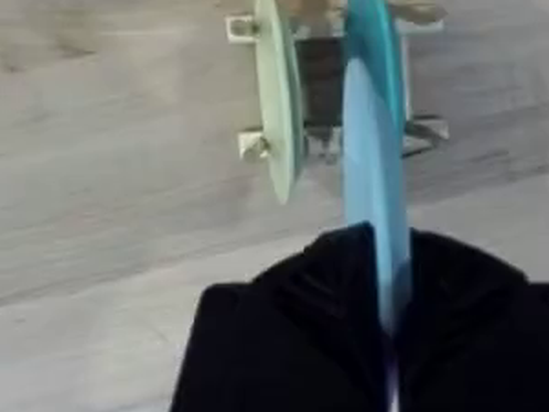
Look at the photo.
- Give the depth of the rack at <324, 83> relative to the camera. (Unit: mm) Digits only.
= 408
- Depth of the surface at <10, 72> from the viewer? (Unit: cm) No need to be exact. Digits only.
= 42
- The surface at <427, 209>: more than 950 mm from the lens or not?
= No.
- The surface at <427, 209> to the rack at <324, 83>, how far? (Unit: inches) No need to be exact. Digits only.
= 4
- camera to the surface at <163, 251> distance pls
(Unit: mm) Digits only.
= 440
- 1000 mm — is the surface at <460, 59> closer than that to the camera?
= Yes.
